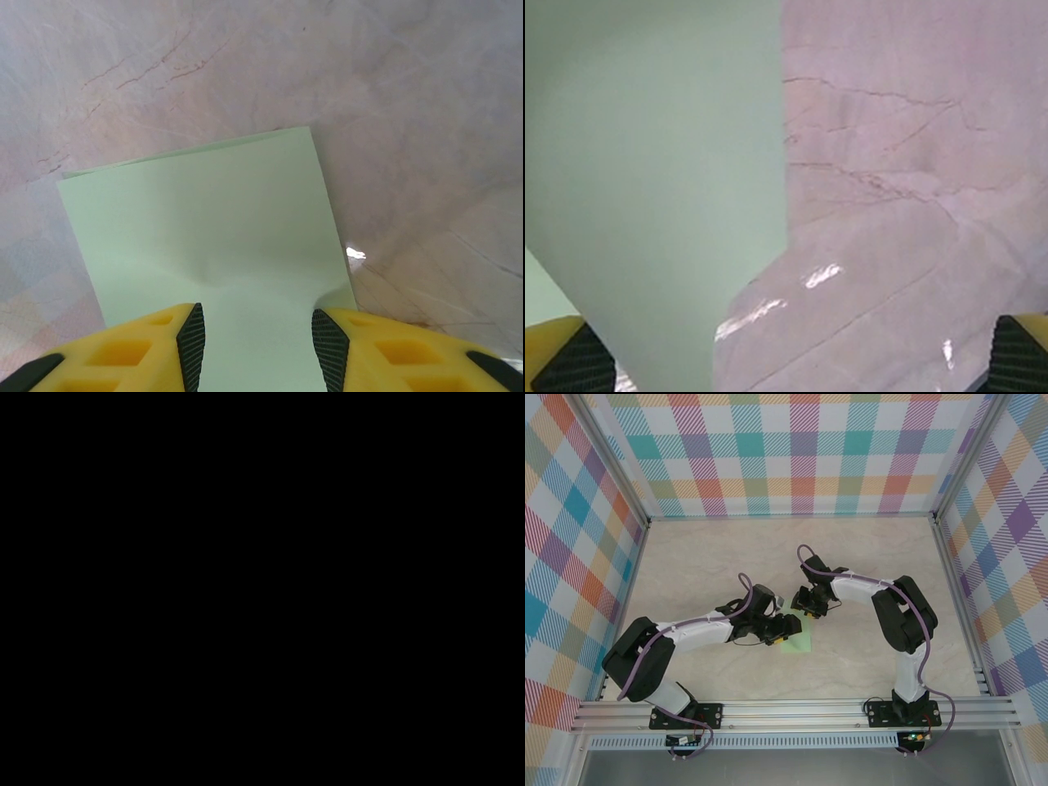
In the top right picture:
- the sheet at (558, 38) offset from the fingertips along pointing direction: 4.4 cm
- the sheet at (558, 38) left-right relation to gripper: Left
